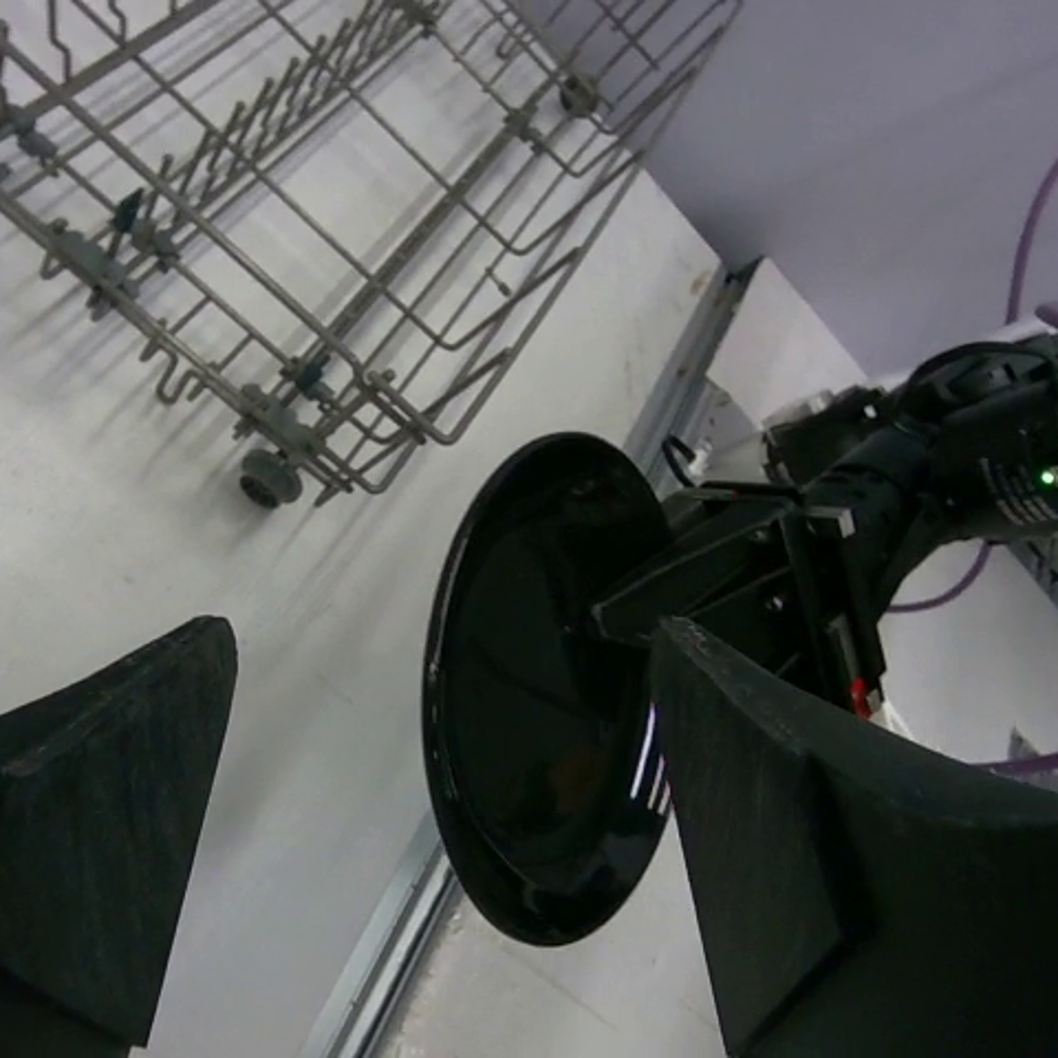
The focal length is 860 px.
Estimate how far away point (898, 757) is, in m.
0.084
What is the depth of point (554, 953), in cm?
50.9
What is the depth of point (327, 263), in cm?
54.8
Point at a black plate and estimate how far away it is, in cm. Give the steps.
Location: (547, 787)
Edge pixels: (545, 437), (545, 944)
Span in pixels = 944 - 437 = 507 px
Actual span ≈ 13.6 cm
Depth = focal length * actual span / span in pixels = 860 * 13.6 / 507 = 23.1 cm
